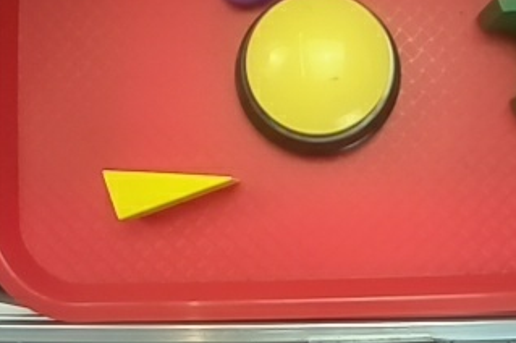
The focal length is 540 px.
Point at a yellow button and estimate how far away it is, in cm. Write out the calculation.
Location: (319, 67)
Edge pixels: (236, 72), (398, 72)
Size in pixels = 398 - 236 = 162 px
Real size ≈ 8.1 cm
Distance = focal length × real size / size in pixels = 540 × 8.1 / 162 = 27.0 cm
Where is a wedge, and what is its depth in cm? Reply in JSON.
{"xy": [164, 193], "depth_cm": 26.4}
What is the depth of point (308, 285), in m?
0.29
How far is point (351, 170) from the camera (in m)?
0.29
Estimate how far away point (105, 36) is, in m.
0.29
